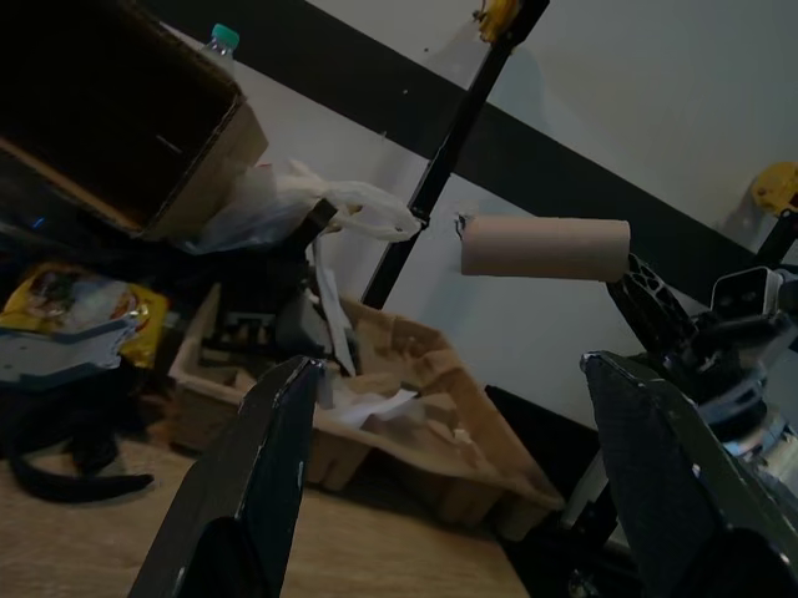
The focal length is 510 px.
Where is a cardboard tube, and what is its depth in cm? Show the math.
Position in the image: (503, 246)
Edges: (463, 244), (628, 251)
Span in pixels = sqrt((628 - 463)^2 + (251 - 244)^2) = 165 px
Real span: about 10.5 cm
Distance from the camera = focal length * real span / span in pixels = 510 * 10.5 / 165 = 32.5 cm
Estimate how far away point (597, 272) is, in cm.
32.9
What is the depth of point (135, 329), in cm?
32.8
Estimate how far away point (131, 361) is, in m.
0.315
